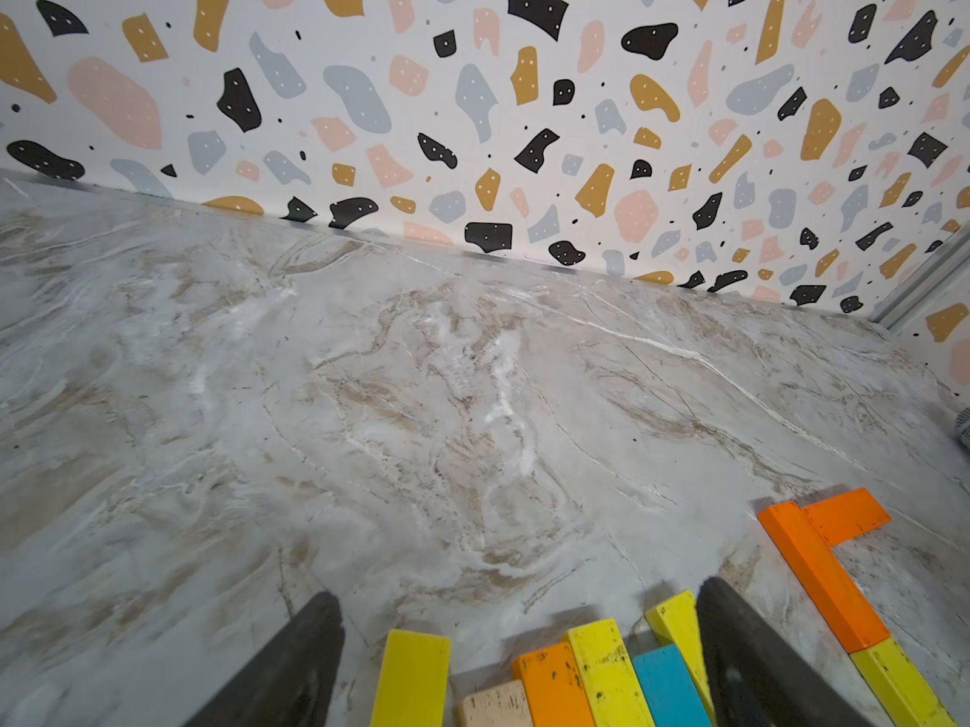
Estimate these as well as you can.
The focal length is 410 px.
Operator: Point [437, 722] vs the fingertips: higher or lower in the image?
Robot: Point [437, 722] is lower in the image.
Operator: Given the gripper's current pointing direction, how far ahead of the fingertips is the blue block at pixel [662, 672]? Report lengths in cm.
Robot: Approximately 6.0 cm.
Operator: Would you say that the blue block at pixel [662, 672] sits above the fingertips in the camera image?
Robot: No.
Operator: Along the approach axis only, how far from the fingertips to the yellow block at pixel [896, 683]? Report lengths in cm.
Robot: Close to 7.7 cm.
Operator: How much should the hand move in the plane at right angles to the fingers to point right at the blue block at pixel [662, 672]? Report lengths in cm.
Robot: 8.1 cm right and 13.2 cm down, roughly.
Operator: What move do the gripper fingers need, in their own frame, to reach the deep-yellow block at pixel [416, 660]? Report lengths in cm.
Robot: Go 4.0 cm left, 10.1 cm down and 4.8 cm forward.
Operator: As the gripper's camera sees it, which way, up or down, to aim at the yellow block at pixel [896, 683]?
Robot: Should be down.
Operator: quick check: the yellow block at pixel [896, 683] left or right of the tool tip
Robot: Hmm, right.
